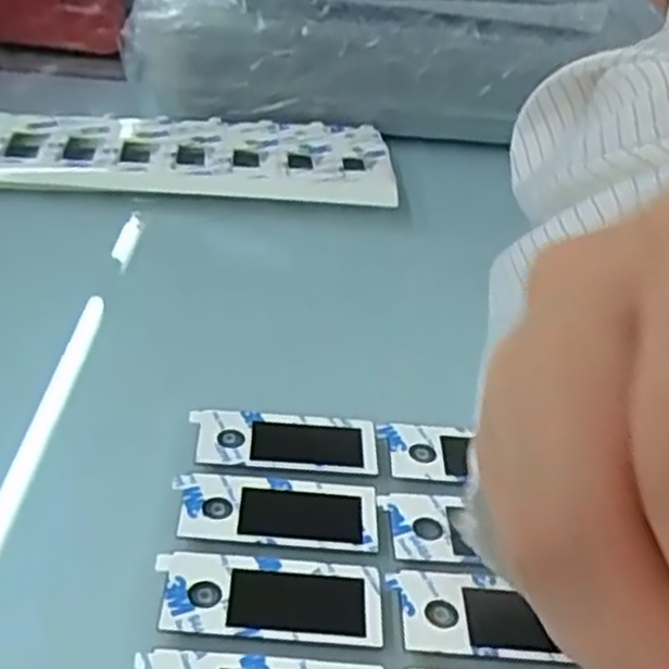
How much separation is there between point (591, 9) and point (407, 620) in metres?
0.370

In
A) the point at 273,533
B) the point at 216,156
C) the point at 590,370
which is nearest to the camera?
the point at 590,370

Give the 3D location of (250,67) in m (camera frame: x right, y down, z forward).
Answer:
(-0.047, -0.143, 0.470)

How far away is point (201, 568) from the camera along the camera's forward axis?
0.749ft

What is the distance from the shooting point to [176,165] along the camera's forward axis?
42.7cm

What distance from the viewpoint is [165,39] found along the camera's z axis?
0.464 metres

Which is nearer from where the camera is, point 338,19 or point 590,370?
point 590,370

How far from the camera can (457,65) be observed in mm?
479

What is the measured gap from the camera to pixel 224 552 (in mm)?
235

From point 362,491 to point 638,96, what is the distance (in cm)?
16.3

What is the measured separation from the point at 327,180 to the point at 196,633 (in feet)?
0.876

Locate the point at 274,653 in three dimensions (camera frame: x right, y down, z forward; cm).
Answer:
(-1.6, 8.3, 21.0)

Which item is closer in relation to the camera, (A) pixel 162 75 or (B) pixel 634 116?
(B) pixel 634 116

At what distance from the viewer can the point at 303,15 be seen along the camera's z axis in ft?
1.521

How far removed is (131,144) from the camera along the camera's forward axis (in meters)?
0.451

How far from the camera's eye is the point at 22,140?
44.9cm

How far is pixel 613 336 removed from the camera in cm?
12.0

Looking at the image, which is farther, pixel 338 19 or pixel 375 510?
pixel 338 19

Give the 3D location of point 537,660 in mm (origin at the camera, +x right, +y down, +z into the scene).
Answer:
(53, 86, 216)

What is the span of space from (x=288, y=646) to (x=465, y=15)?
0.368m

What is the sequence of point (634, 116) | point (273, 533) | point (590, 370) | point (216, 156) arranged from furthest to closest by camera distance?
point (216, 156) > point (634, 116) > point (273, 533) > point (590, 370)

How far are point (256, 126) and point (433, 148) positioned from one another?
0.104m

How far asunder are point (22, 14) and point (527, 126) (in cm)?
36.5
